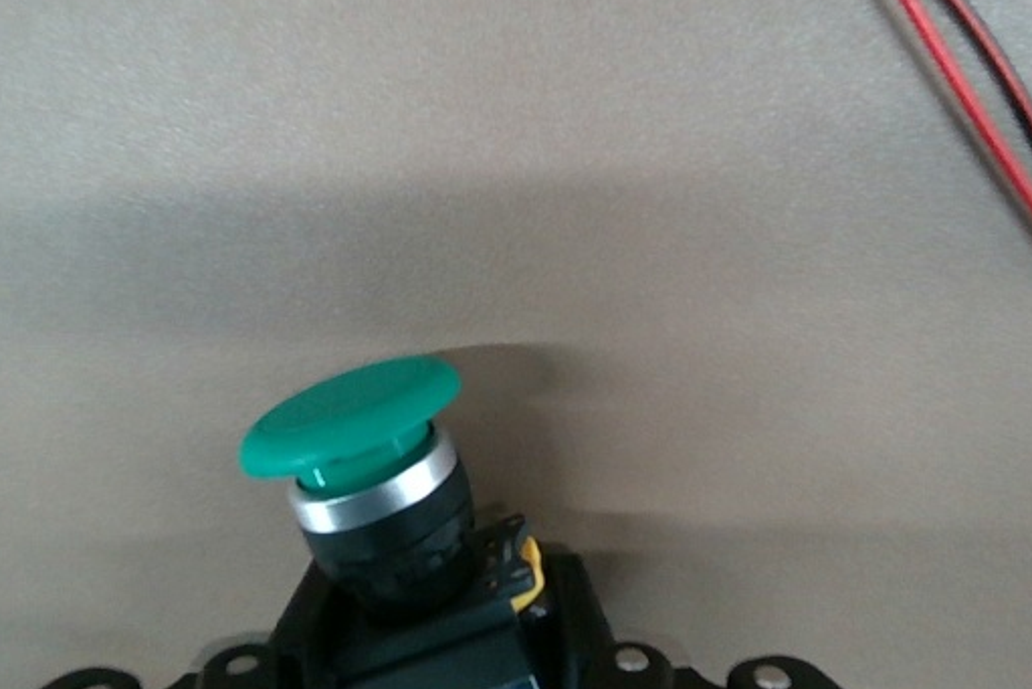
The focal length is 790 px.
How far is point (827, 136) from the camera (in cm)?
13.4
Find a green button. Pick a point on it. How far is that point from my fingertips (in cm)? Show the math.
Where the fingertips would meet: at (451, 595), depth ≈ 16.4 cm
Green button: at (358, 427), depth ≈ 12.9 cm
Forward = object depth - fingertip depth = 12.9 - 16.4 = -3.5 cm
Right of the fingertips ≈ -1.3 cm
Down from the fingertips ≈ -4.1 cm
Total distance = sqrt(forward^2 + right^2 + down^2) = sqrt((-3.5)^2 + (-1.3)^2 + (-4.1)^2) = 5.5 cm
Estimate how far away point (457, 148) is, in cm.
14.5
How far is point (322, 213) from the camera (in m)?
0.15
